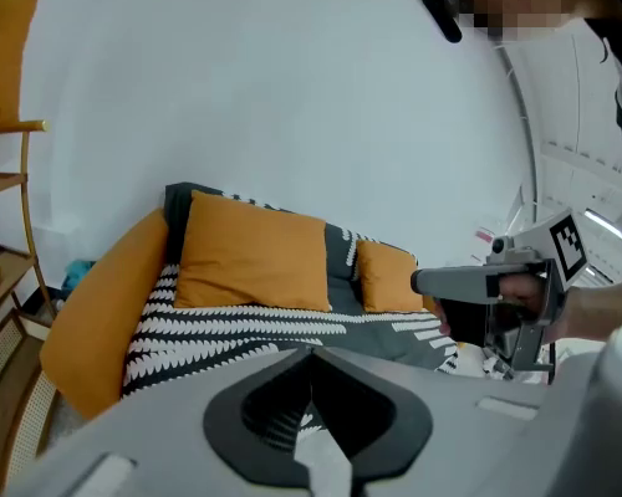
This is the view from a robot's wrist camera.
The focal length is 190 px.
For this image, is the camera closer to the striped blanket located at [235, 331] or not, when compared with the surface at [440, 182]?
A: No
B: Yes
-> B
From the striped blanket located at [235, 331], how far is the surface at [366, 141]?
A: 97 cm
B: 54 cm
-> A
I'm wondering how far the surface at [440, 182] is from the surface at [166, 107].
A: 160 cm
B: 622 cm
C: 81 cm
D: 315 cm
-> A
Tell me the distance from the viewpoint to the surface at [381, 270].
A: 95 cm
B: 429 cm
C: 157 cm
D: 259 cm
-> A
